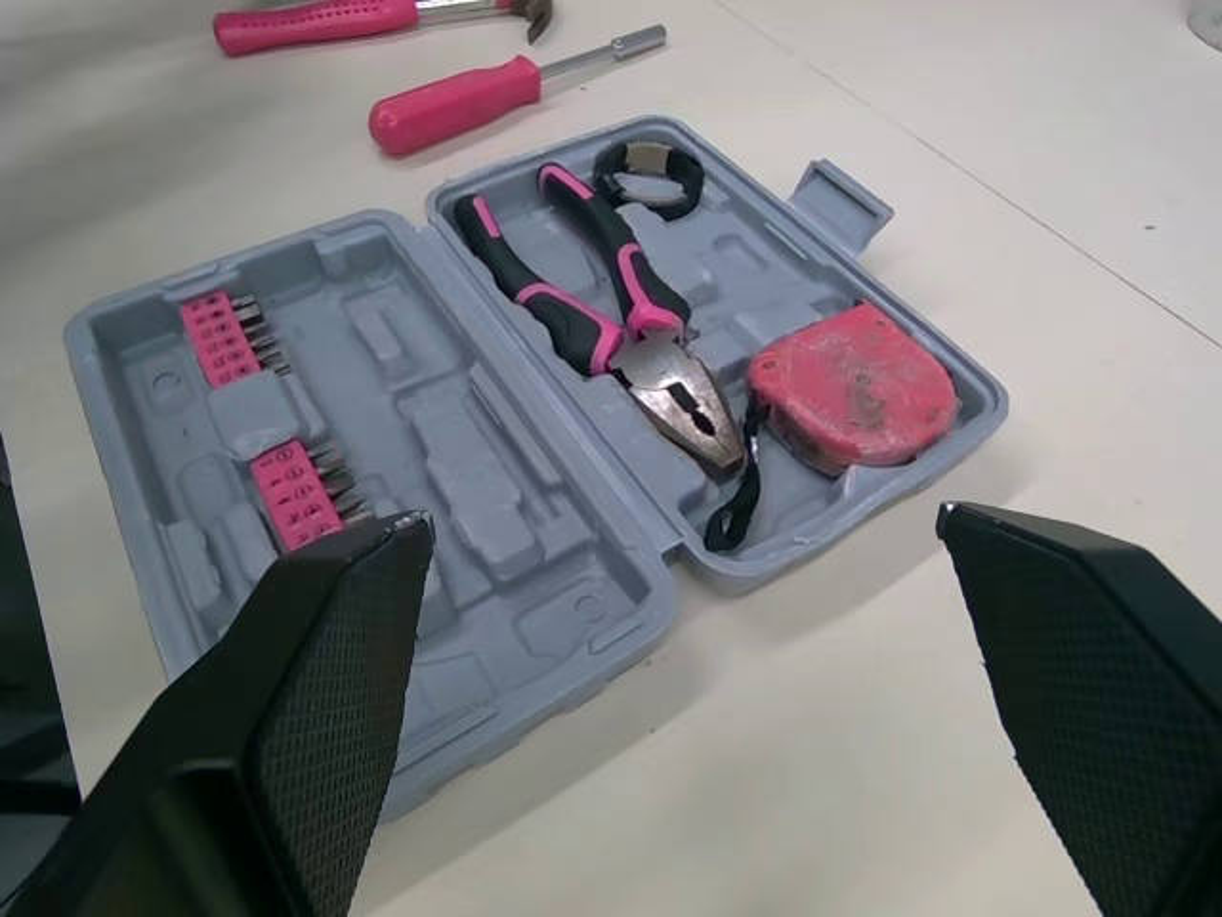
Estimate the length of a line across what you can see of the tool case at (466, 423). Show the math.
Physical size ≈ 26.6 cm
Edge pixels: (150, 619), (855, 184)
Size in pixels = √((855 − 150)² + (619 − 184)²) = 828 px
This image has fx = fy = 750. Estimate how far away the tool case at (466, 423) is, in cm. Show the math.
Depth = focal length × physical size ÷ size in pixels = 750 × 26.6 ÷ 828 = 24.1 cm
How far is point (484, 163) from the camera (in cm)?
35.6
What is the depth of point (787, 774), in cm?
20.0
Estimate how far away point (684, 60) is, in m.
0.418
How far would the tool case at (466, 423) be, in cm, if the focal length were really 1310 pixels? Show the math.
Depth = focal length × physical size ÷ size in pixels = 1310 × 26.6 ÷ 828 = 42.1 cm
